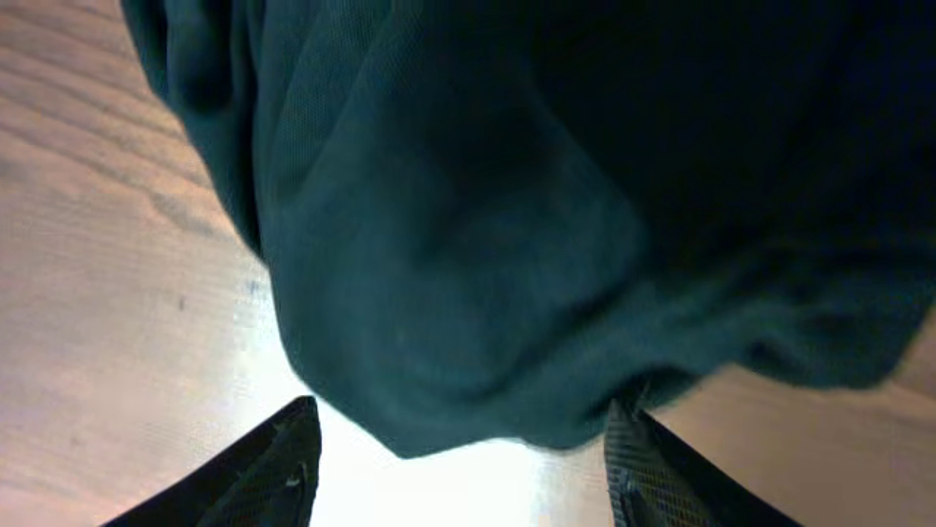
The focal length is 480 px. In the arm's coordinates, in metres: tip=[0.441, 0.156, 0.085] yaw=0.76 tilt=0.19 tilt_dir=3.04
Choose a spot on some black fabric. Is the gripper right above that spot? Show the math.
Black fabric: at (579, 198)
Where the gripper would land: (485, 330)
Gap right in the image ≈ 0.025 m
Gap up in the image ≈ 0.041 m
Image right, in the arm's axes = (cos(yaw), sin(yaw)) = (cos(0.76), sin(0.76)) = (0.725, 0.689)
Image up, in the arm's axes = (-sin(yaw), cos(yaw)) = (-0.689, 0.725)
Move = gap right × image right + gap up × image up = 0.025 × (0.725, 0.689) + 0.041 × (-0.689, 0.725) = (-0.010, 0.047) m
Goal = tip + move = (0.441, 0.156) + (-0.010, 0.047) = (0.431, 0.203) m
Distance to move = √((-0.010)² + 0.047²) = 0.048 m
Lined up (within 0.02 m)? 0.048 ≥ 0.02, so no
